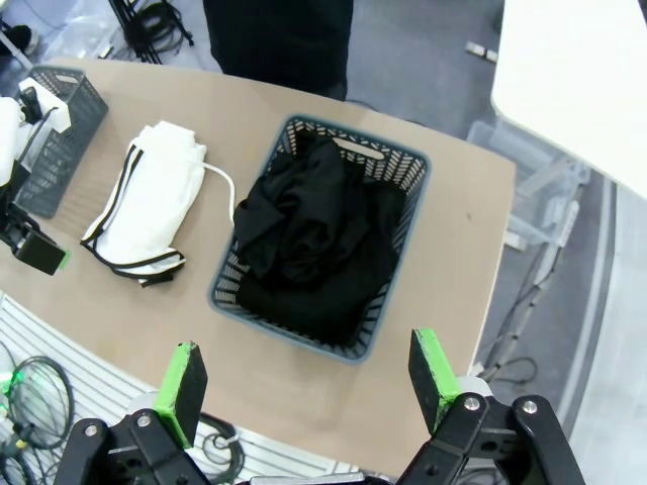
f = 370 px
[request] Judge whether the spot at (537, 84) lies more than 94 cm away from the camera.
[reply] no
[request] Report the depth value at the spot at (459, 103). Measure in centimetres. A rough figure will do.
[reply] I'd estimate 163 cm.
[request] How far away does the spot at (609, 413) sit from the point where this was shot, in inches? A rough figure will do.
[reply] I'd say 42 in.
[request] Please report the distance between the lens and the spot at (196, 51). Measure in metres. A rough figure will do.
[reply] I'd say 1.74 m.
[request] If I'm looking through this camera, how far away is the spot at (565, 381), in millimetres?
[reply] Approximately 1360 mm.
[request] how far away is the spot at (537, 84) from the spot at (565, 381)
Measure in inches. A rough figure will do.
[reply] Somewhere around 53 in.
